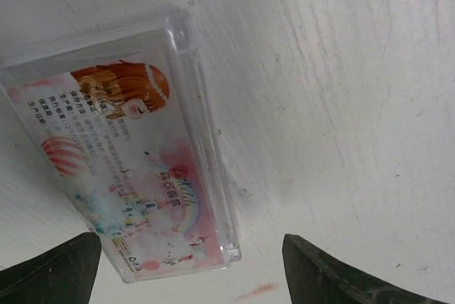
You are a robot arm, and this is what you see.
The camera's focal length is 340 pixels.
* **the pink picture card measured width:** 6 cm.
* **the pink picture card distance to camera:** 12 cm.
